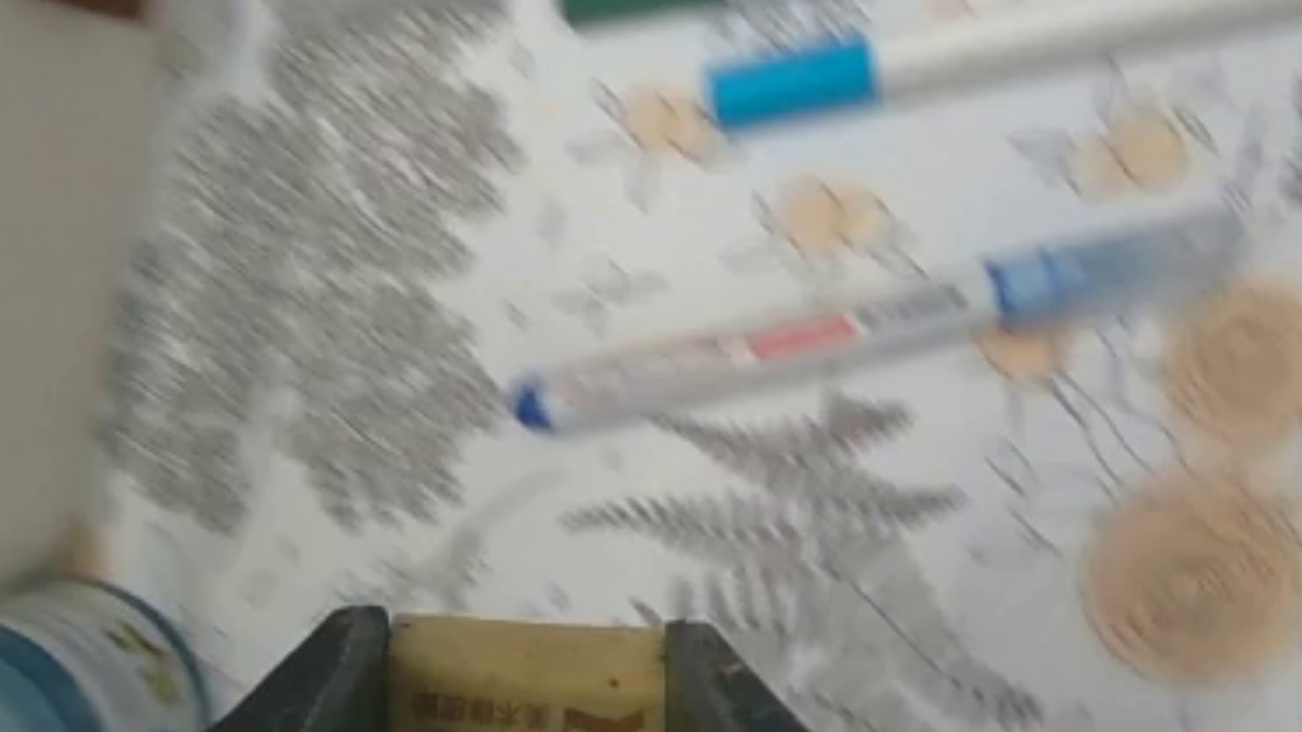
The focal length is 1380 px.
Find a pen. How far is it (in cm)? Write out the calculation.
Pixel: (1111, 267)
Edges: (523, 420), (1241, 233)
Span in pixels = sqrt((1241 - 523)**2 + (420 - 233)**2) = 742 px
Physical span ~ 13.5 cm
Distance from the camera = focal length * physical span / span in pixels = 1380 * 13.5 / 742 = 25.1 cm
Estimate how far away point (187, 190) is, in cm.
28.8
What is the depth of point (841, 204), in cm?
26.1
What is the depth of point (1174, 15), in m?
0.24
